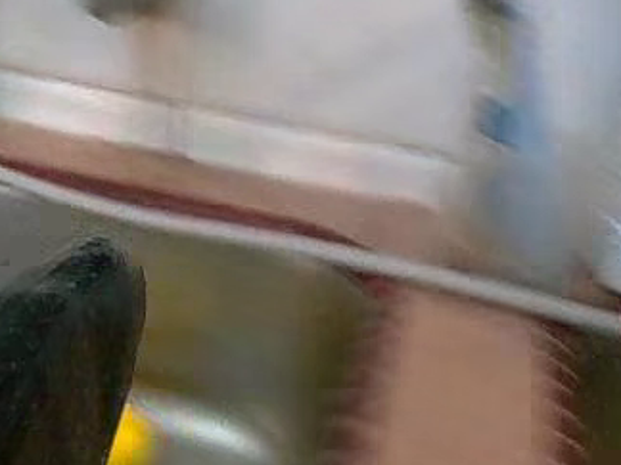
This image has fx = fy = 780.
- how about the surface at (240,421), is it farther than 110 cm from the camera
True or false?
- False.
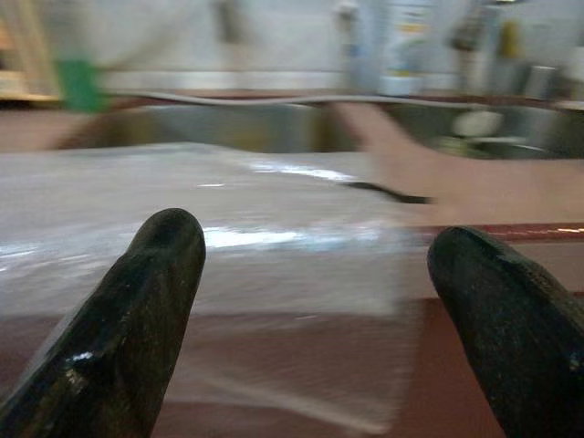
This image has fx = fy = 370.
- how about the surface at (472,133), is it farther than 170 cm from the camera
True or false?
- False.
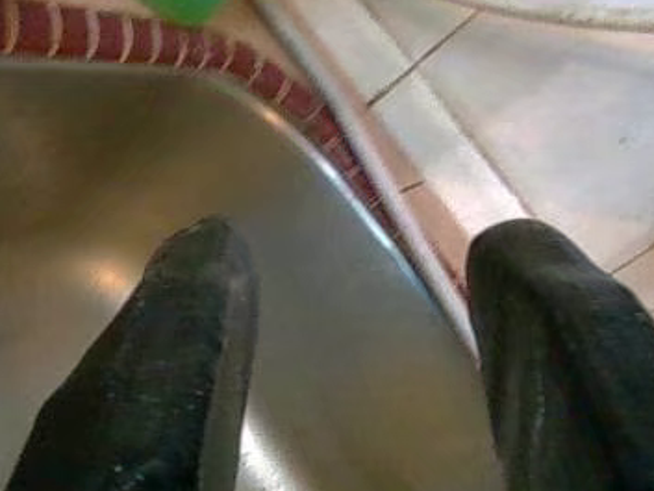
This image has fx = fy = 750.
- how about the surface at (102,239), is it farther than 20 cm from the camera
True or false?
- True.
